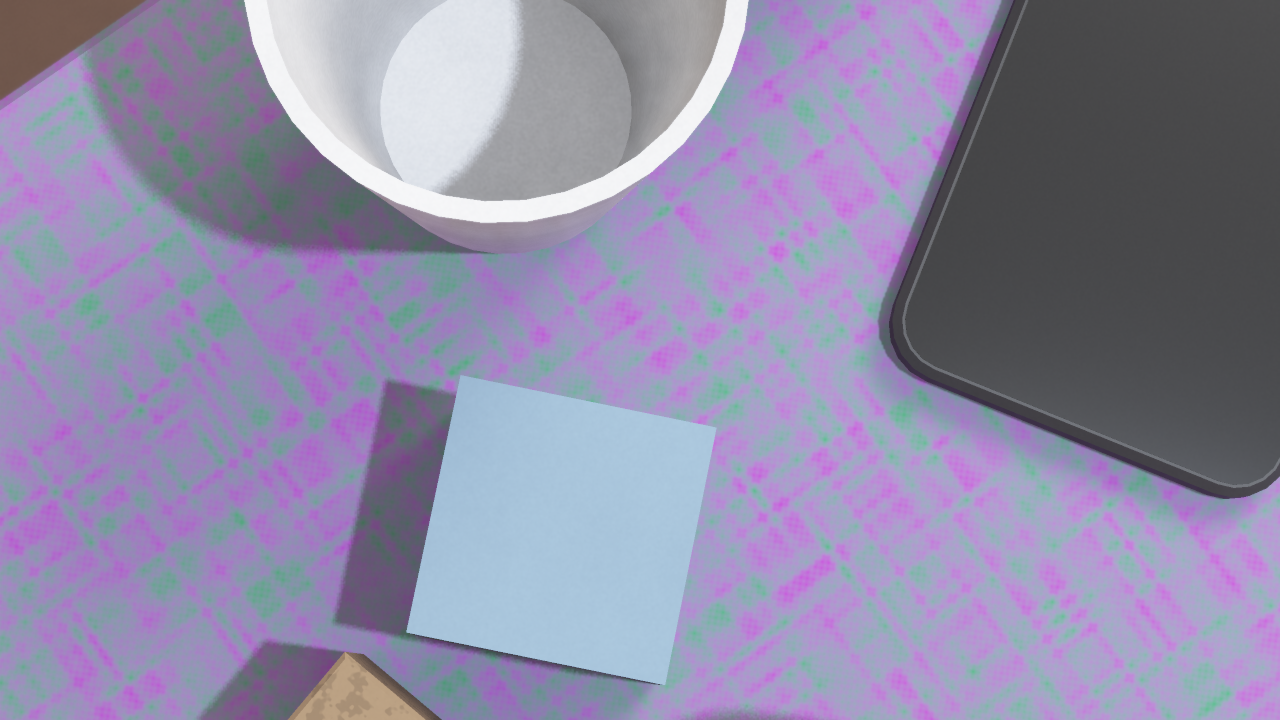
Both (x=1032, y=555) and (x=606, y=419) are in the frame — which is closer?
(x=606, y=419)

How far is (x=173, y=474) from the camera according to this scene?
1.576 feet

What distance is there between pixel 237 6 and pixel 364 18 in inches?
1.59

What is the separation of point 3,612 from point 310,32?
0.402 ft

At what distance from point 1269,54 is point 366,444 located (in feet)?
0.561

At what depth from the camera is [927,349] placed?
0.479m

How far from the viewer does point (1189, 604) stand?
19.06 inches

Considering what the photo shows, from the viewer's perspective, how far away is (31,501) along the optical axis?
479 millimetres

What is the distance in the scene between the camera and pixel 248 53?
0.489 meters

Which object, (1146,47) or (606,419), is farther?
(1146,47)

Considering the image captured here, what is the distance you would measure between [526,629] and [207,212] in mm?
101

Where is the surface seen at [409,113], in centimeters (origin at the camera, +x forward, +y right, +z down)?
(48.5, -4.0, -4.3)

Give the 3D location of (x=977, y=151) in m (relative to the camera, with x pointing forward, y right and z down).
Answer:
(0.483, 0.058, -0.036)

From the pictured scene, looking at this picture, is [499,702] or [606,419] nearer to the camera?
[606,419]

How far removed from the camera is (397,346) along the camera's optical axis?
0.484 m

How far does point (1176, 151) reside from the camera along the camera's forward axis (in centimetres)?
48.5

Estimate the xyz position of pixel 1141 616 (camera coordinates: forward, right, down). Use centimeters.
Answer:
(48.4, 8.7, 4.4)

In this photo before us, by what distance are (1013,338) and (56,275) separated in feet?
0.543

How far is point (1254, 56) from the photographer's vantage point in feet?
1.598

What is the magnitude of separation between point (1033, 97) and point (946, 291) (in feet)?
0.123

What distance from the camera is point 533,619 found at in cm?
43.9
